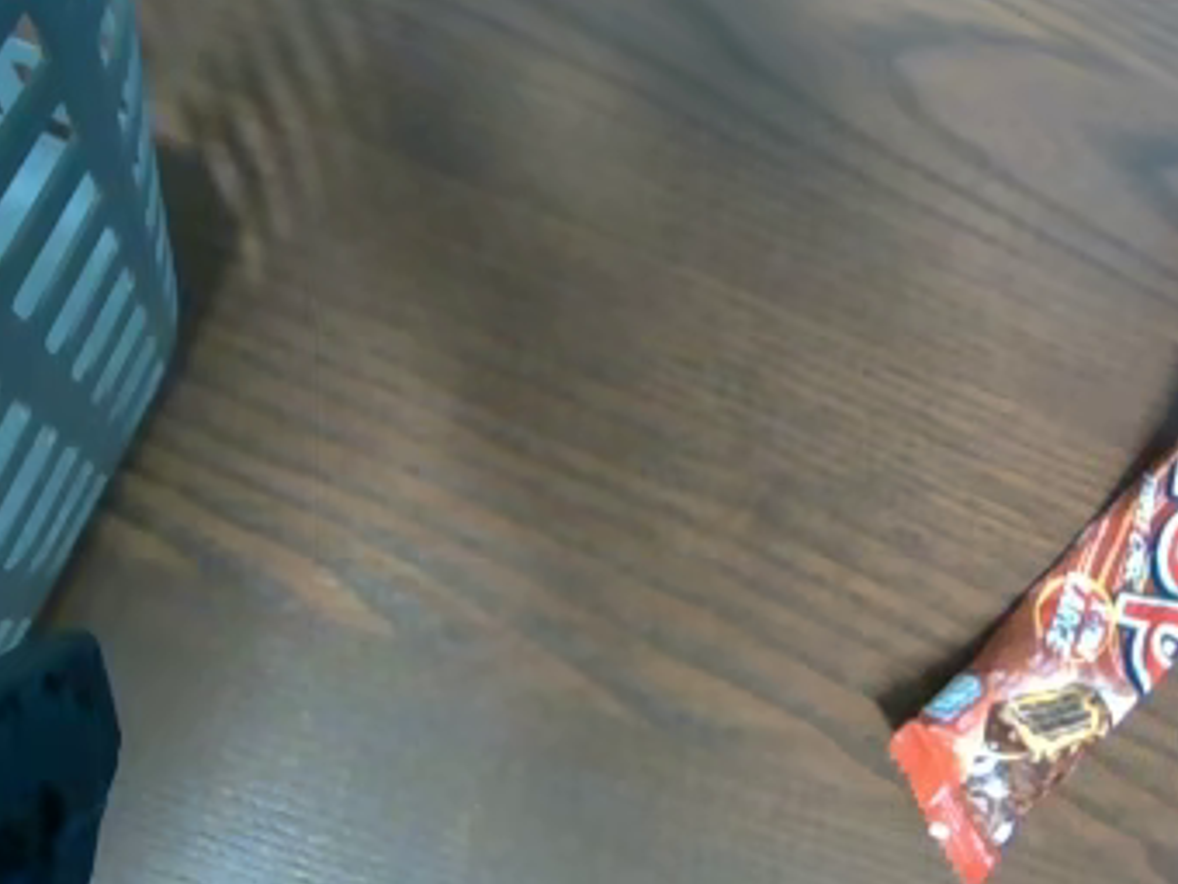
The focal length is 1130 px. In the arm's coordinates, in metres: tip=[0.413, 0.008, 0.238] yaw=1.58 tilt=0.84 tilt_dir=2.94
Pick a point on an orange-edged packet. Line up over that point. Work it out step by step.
Orange-edged packet: pixel (1093, 639)
Where the gripper would land: (444, 711)
Gap right in the image ≈ 0.195 m
Gap up in the image ≈ 0.022 m
Image right, in the arm's axes = (cos(yaw), sin(yaw)) = (cos(1.58), sin(1.58)) = (-0.009, 1.000)
Image up, in the arm's axes = (-sin(yaw), cos(yaw)) = (-1.000, -0.009)
Move = gap right × image right + gap up × image up = 0.195 × (-0.009, 1.000) + 0.022 × (-1.000, -0.009) = (-0.024, 0.195) m
Target = tip + move = (0.413, 0.008) + (-0.024, 0.195) = (0.389, 0.203) m
Length of the move = √((-0.024)² + 0.195²) = 0.196 m
Lined up to begin with (within 0.02 m)? 0.196 ≥ 0.02, so no
